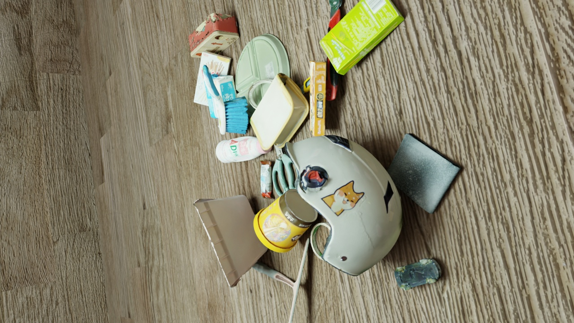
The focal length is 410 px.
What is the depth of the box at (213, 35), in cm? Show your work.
Edge pixels: (188, 36), (239, 35)
Physical size parallel to the image plane: about 14.9 cm
Size in the image = sqrt((239 - 188)^2 + (36 - 35)^2) = 51 px
Distance = focal length * physical size / size in the image = 410 * 14.9 / 51 = 119.8 cm
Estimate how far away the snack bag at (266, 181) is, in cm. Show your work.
Edge pixels: (265, 160), (266, 198)
Physical size parallel to the image plane: about 10.1 cm
Size in the image = sqrt((266 - 265)^2 + (198 - 160)^2) = 38 px
Distance = focal length * physical size / size in the image = 410 * 10.1 / 38 = 109.0 cm
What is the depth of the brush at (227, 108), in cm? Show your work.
Edge pixels: (204, 65), (224, 134)
Physical size parallel to the image plane: about 17.9 cm
Size in the image = sqrt((224 - 204)^2 + (134 - 65)^2) = 72 px
Distance = focal length * physical size / size in the image = 410 * 17.9 / 72 = 101.9 cm
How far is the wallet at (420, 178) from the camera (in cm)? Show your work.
Edge pixels: (394, 155), (447, 191)
Physical size parallel to the image plane: about 11.2 cm
Size in the image = sqrt((447 - 394)^2 + (191 - 155)^2) = 64 px
Distance = focal length * physical size / size in the image = 410 * 11.2 / 64 = 71.8 cm
